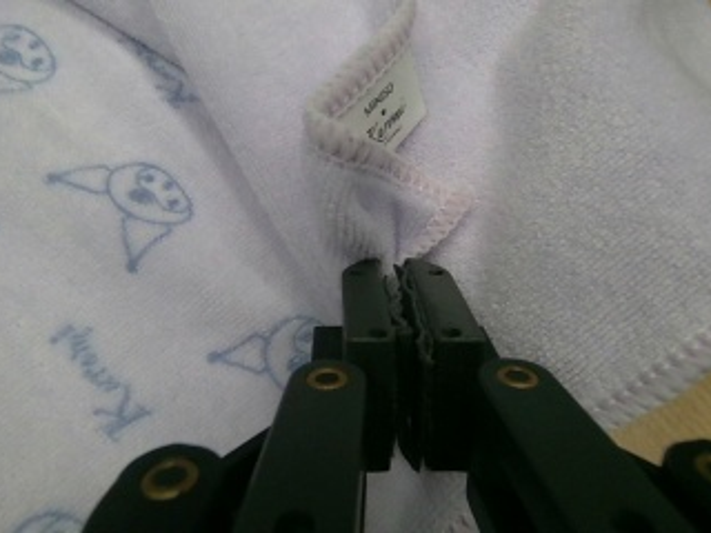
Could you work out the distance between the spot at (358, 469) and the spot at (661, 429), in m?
0.079 m

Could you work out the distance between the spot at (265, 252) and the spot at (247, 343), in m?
0.025 m

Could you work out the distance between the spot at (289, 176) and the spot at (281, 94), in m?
0.024 m

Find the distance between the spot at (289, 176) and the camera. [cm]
11.5 cm

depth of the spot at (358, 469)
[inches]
2.1 in

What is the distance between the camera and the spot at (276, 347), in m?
0.110 m

